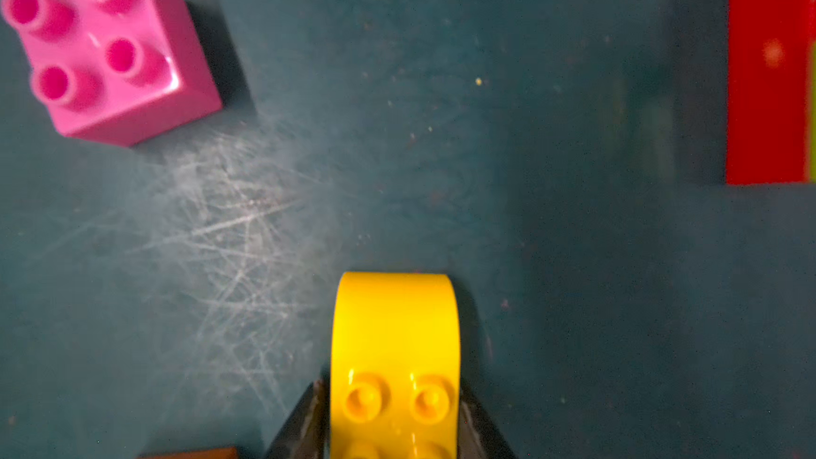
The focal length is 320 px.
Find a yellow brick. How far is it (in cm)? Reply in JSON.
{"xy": [395, 329], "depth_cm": 8.0}
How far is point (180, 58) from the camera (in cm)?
7.8
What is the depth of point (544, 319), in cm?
9.6
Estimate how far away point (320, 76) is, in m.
0.092
